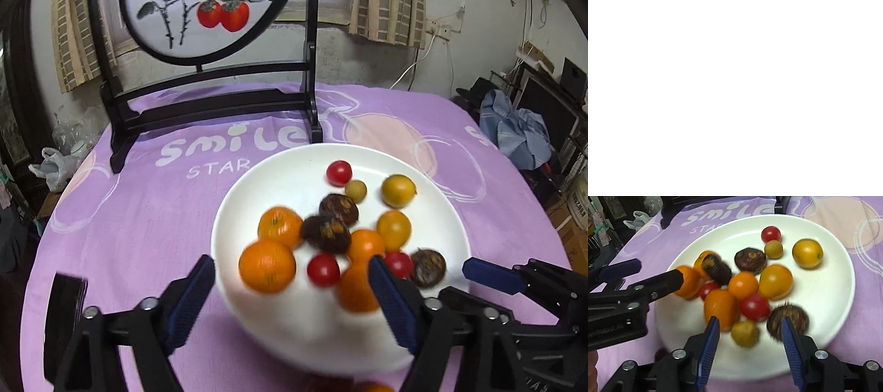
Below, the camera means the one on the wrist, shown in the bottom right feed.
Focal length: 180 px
[request] What's the minimum gripper opening that fits around the small yellow-green fruit near column 745, row 333? Round it.
[reply] approx. 1 inch
[request] The small yellow-green fruit near column 745, row 333 is how far from the camera? Round it.
[reply] approx. 6 inches
[request] Where along the depth axis is the orange near column 689, row 286, counting from the camera? Round it.
[reply] approx. 9 inches
[request] Please tell me the depth of the white plate near column 836, row 287 as seen from the camera. Round it.
[reply] approx. 7 inches
